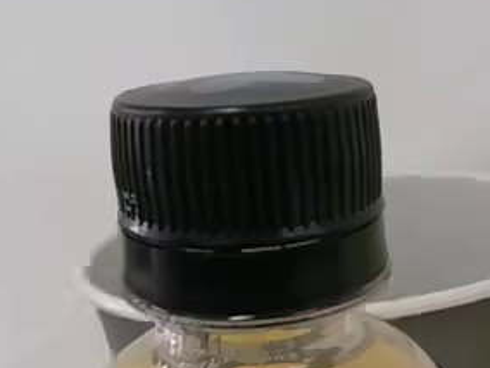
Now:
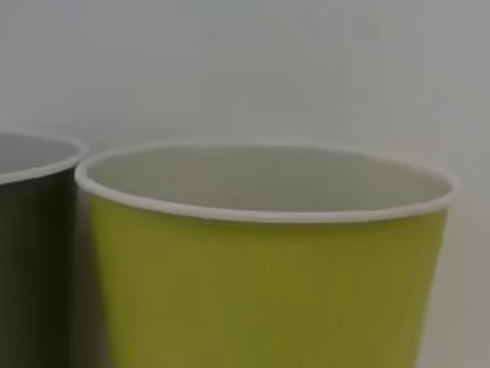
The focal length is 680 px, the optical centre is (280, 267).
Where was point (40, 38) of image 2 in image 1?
[479, 34]
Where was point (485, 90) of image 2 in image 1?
out of view
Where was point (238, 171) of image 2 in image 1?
out of view
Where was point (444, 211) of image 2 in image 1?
out of view
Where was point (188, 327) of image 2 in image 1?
out of view
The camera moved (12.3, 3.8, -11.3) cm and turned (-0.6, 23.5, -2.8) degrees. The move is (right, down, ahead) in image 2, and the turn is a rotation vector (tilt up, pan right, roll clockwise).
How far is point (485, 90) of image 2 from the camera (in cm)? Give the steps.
Match in image 1: out of view, so can't triangulate
Depth: about 45.0 cm
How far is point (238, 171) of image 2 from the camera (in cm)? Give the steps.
Match in image 1: out of view, so can't triangulate
Depth: about 45.4 cm
